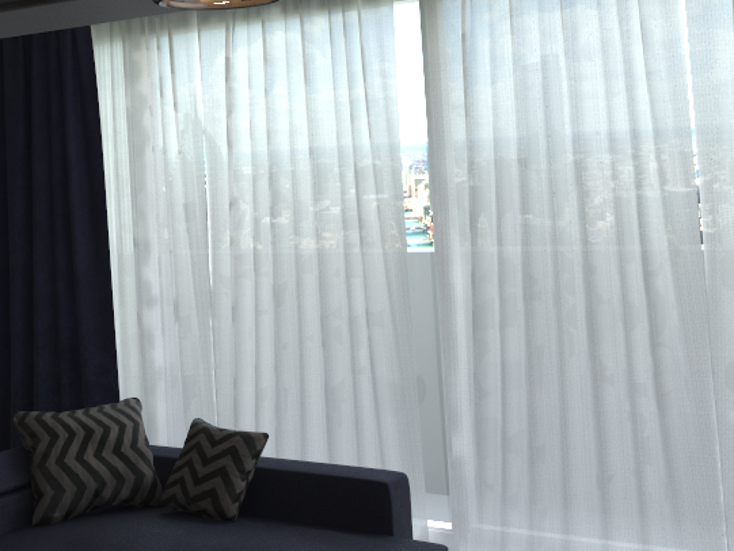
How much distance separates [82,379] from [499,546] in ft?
7.77

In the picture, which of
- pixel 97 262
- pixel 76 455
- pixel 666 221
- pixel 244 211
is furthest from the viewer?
pixel 97 262

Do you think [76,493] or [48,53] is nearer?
[76,493]

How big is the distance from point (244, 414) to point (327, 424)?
49 cm

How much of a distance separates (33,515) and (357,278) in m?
1.75

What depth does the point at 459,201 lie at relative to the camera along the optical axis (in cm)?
528

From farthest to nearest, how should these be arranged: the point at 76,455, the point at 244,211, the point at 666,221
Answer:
the point at 244,211 > the point at 76,455 > the point at 666,221

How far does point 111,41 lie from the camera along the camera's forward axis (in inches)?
242

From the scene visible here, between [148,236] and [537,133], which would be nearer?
[537,133]

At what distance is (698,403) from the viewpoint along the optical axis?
192 inches

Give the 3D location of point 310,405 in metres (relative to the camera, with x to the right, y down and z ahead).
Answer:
(-0.27, 0.60, 5.80)

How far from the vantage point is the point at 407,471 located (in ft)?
18.3

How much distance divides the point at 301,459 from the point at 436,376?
0.78 meters

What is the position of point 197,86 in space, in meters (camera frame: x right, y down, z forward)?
(-0.85, -0.94, 5.94)

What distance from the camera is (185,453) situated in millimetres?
5241

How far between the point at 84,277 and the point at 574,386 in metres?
2.65

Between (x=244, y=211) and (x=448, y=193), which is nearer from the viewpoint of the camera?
(x=448, y=193)

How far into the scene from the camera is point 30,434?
205 inches

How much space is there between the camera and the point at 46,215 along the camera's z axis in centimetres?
641

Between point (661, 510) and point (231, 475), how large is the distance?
67.3 inches

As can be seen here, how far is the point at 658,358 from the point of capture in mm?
4882

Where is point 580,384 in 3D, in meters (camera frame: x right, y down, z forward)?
(0.86, 0.43, 5.12)

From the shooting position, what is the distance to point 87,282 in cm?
631
